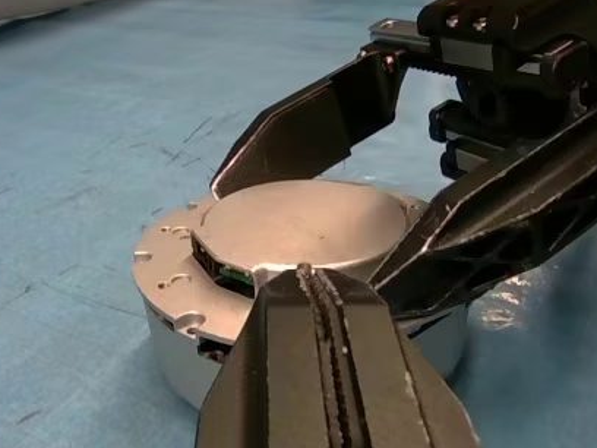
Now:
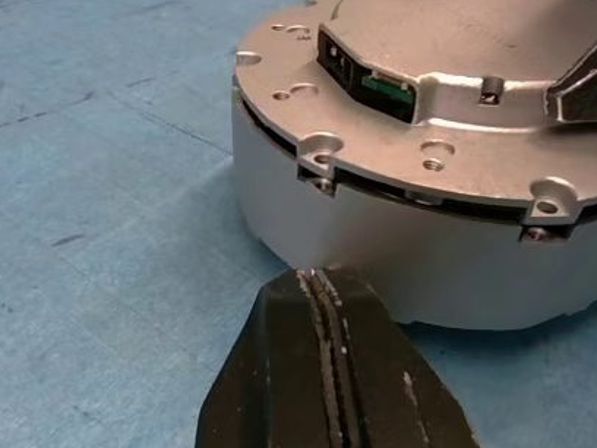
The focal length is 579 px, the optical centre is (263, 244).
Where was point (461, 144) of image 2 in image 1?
hidden
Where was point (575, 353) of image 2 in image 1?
hidden
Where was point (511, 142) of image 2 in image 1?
hidden
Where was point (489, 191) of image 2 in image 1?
hidden
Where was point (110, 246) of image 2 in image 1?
[63, 416]
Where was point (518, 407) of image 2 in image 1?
out of view
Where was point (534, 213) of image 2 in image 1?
hidden
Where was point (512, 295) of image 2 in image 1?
hidden
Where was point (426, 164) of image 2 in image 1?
hidden
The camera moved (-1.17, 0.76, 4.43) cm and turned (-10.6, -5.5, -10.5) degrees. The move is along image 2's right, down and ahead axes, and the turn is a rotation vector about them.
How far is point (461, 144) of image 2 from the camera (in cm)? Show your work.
Match in image 1: hidden, so can't triangulate
Depth by eye ~ 9.3 cm
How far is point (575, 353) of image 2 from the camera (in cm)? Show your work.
Match in image 1: hidden, so can't triangulate
Depth by eye ~ 11.2 cm
